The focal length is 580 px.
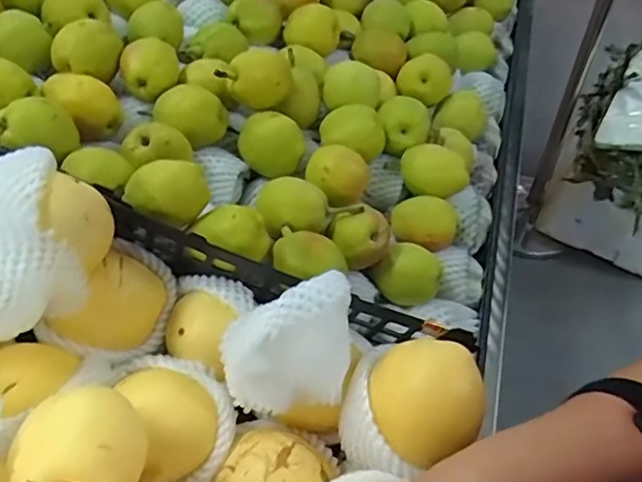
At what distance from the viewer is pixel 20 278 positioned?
1.188ft

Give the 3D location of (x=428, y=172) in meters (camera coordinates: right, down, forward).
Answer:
(0.111, -0.070, 0.609)

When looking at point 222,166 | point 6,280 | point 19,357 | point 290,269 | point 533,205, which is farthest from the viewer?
point 533,205

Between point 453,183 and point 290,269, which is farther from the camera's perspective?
point 453,183

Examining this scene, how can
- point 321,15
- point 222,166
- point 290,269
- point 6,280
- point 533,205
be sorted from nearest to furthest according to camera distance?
point 6,280 → point 290,269 → point 222,166 → point 321,15 → point 533,205

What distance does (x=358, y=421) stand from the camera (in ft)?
1.326

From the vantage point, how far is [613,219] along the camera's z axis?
5.020ft

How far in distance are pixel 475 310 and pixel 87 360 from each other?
0.365 metres

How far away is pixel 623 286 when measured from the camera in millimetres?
1700

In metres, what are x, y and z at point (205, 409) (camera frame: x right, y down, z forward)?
(-0.084, 0.122, 0.409)

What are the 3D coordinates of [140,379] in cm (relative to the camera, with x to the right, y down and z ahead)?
(-13.3, 10.3, 41.8)

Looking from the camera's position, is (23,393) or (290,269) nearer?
(23,393)

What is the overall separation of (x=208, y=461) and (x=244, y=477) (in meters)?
0.030

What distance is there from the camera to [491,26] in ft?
2.864

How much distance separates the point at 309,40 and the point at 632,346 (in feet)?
5.115

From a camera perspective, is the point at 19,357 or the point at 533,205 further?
the point at 533,205

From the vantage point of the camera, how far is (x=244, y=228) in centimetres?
47.5

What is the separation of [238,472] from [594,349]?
171.3 cm

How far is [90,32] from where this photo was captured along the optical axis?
561 mm

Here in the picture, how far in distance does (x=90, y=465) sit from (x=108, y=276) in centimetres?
15.9

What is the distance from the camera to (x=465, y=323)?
1.797 feet

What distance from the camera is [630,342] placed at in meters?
1.794

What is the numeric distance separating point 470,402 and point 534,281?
58.06 inches
